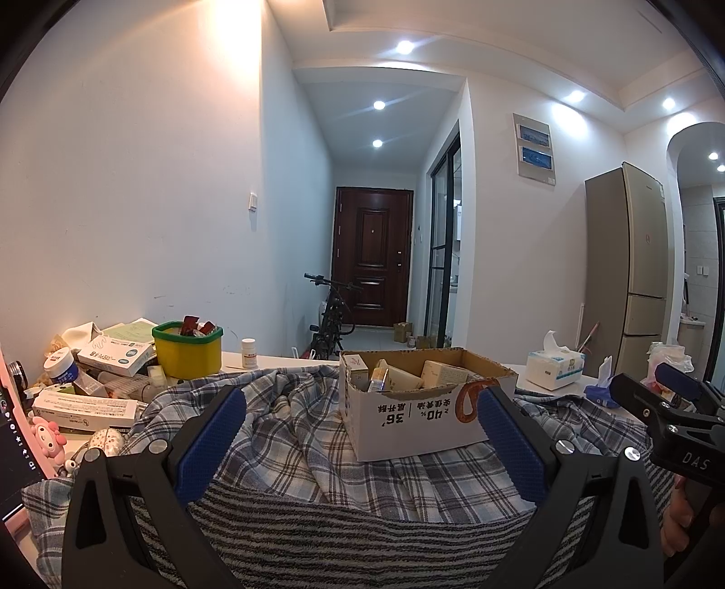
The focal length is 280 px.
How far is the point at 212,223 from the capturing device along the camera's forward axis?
98.1 centimetres

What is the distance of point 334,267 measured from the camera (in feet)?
14.186

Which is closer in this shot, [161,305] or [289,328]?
[161,305]

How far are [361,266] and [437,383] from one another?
158.00 inches

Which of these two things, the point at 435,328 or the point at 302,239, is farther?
the point at 435,328

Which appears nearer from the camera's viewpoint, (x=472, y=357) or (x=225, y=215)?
(x=472, y=357)

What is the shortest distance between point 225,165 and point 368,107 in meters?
1.788

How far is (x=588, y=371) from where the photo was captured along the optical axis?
55.77 inches

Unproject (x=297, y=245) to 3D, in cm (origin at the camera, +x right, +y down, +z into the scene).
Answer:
(-55.4, -51.2, 228.3)

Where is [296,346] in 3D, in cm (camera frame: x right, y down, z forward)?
(-59.9, 36.6, 247.5)

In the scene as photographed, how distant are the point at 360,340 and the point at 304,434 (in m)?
3.375

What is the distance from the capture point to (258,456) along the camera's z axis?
0.270 metres

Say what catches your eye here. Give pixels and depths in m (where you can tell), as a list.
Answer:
- white cardboard box (421,410): 0.285 m
- blue plaid cloth (290,435): 0.312 m
- yellow tub (188,351): 0.420 m
- tissue box (555,369): 0.465 m
- long white carton (86,410)
- small white bottle (248,352): 0.546 m

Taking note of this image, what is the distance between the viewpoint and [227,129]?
92.6cm

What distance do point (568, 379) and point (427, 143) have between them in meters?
3.101

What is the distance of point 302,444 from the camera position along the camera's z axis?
28.5 cm

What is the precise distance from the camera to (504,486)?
0.748 ft

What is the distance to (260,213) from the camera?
4.765 ft
